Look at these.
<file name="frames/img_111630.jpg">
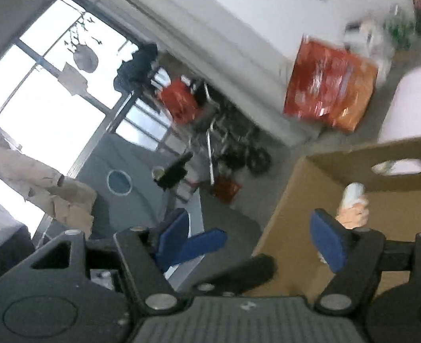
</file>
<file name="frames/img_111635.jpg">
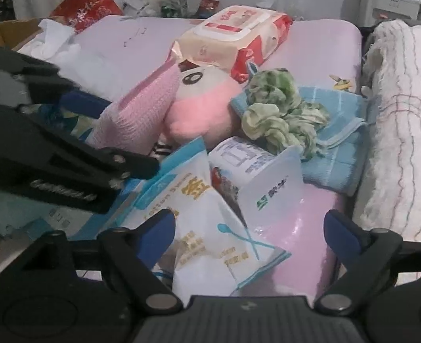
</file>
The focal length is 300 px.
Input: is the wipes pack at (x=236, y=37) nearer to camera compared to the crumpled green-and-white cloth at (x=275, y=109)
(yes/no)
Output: No.
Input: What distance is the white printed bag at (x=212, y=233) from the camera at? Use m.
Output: 0.21 meters.
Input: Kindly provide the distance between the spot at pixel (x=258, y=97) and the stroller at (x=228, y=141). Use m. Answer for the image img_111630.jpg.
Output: 0.48 meters.
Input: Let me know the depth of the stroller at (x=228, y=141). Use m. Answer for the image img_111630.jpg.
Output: 2.05 meters.
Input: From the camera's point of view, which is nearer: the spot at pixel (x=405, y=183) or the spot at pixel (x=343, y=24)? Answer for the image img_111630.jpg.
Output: The spot at pixel (x=405, y=183).
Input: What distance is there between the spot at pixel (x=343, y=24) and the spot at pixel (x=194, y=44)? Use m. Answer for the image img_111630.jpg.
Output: 0.98 meters.
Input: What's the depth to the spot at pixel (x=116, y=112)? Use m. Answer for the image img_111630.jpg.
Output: 2.72 meters.
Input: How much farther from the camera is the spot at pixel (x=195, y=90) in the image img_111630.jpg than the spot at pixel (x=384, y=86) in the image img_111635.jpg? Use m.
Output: 2.08 meters.
